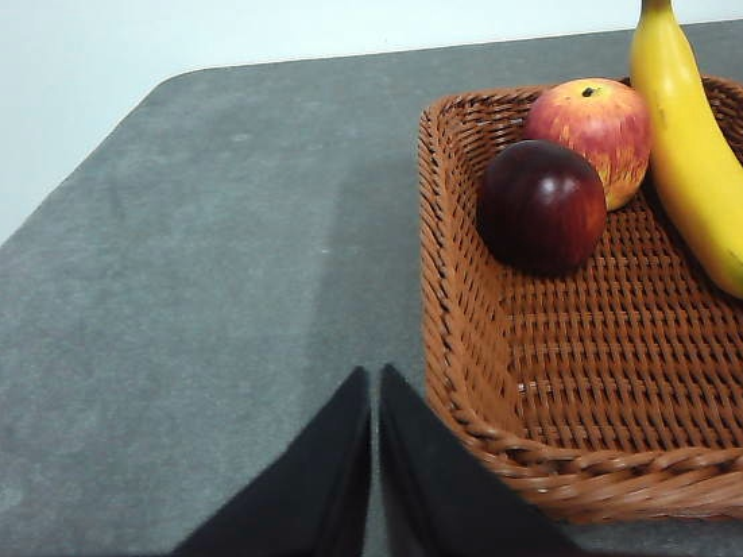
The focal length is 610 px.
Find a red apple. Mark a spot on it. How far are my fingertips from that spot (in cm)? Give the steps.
Where the fingertips would meet: at (380, 384), depth: about 12.3 cm
Red apple: at (591, 135), depth: about 32.0 cm
Forward = object depth - fingertip depth = 32.0 - 12.3 = 19.7 cm
Right of the fingertips: about 11.1 cm
Down from the fingertips: about -8.3 cm
Straight-line distance = sqrt(forward^2 + right^2 + down^2) = sqrt(19.7^2 + 11.1^2 + (-8.3)^2) = 24.1 cm
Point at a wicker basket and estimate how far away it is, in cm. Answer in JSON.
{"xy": [475, 412], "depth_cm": 18.5}
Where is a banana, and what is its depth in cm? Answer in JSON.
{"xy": [703, 169], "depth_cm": 31.1}
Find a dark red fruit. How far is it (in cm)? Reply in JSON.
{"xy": [541, 205], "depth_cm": 28.7}
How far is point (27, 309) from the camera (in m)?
0.351
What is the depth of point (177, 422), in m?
0.271
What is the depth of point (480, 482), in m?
0.080
